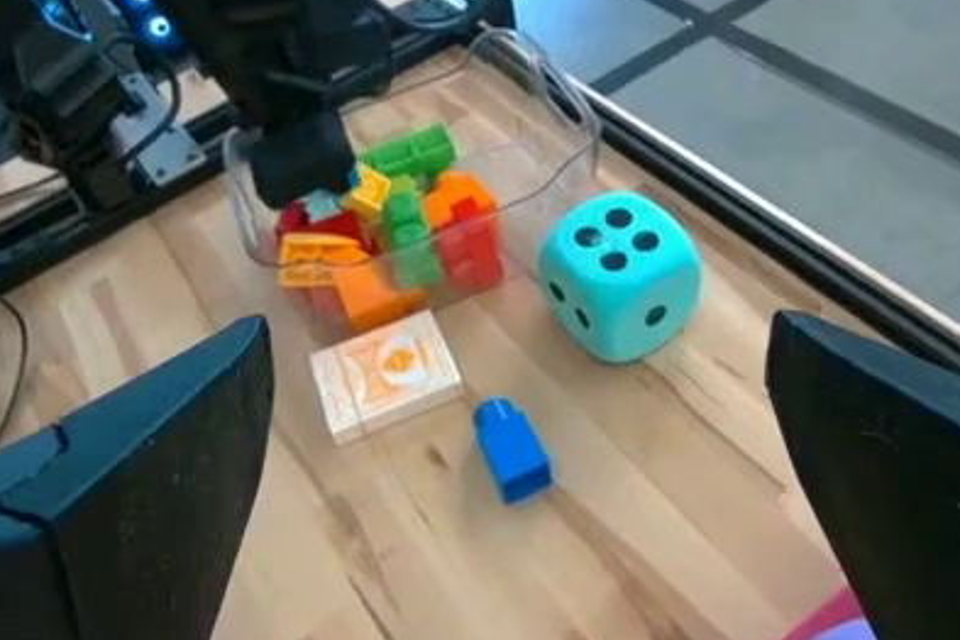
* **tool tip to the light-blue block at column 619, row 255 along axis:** 36 cm.
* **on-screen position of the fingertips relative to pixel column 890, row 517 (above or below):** Above.
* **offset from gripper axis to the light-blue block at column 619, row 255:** Right 8 cm / down 14 cm.
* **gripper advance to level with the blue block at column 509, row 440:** 30 cm.
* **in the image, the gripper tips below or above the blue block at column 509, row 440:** Above.
